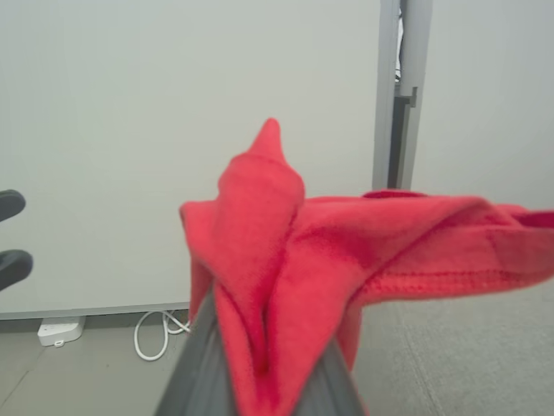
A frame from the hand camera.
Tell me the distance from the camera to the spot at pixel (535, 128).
63.4cm
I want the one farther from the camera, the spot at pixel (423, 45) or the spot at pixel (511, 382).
The spot at pixel (423, 45)
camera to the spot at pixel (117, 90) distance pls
58.3cm
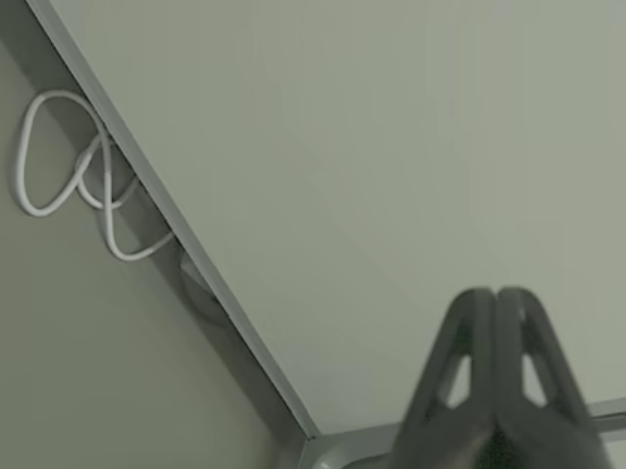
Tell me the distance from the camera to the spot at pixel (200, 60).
72.4cm
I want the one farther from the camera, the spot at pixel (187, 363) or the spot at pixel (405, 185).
The spot at pixel (187, 363)
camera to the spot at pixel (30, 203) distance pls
77.7cm
